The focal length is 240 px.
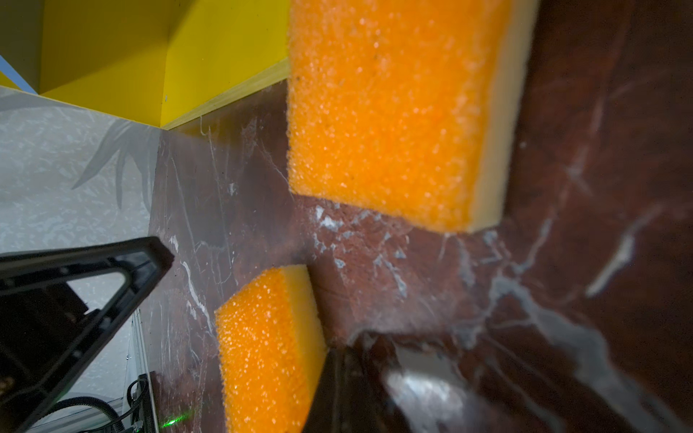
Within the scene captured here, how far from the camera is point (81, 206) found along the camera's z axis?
459mm

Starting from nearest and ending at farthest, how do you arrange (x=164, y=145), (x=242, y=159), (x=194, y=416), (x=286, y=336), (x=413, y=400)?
(x=413, y=400), (x=286, y=336), (x=242, y=159), (x=194, y=416), (x=164, y=145)

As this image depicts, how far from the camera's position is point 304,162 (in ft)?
0.29

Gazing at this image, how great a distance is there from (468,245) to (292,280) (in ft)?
0.24

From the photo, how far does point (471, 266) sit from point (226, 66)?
206 mm

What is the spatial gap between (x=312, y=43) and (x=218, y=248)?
0.17 m

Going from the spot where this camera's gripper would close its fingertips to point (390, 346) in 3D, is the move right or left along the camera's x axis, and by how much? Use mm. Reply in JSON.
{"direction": "right", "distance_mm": 19}

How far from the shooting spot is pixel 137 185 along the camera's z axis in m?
0.50

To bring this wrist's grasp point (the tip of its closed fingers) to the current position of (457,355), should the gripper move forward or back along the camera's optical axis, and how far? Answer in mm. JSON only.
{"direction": "back", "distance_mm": 26}

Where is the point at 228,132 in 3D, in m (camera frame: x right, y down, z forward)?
(-0.091, -0.067, 0.205)

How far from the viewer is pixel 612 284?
0.05 metres

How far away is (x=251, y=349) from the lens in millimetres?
113

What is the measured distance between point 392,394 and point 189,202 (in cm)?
28.3

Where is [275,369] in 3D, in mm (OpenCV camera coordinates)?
(-25, 58, 101)

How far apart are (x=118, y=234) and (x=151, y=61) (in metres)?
0.34

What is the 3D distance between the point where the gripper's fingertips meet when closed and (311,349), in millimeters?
11

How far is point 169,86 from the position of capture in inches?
13.44

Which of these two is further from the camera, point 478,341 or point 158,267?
point 158,267

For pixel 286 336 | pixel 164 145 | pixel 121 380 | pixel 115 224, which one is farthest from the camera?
pixel 121 380

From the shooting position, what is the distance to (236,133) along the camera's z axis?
0.19m

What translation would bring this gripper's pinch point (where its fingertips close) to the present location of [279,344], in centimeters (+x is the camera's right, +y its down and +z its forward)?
(-2.3, -0.2, 0.7)

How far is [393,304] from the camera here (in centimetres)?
8.5

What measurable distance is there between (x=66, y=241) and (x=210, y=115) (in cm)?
46.3

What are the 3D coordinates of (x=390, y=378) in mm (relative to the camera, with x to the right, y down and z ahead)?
(18, 51, 84)

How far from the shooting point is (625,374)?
4.8cm

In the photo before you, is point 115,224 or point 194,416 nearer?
point 194,416

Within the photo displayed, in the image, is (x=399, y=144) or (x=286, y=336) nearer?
(x=399, y=144)
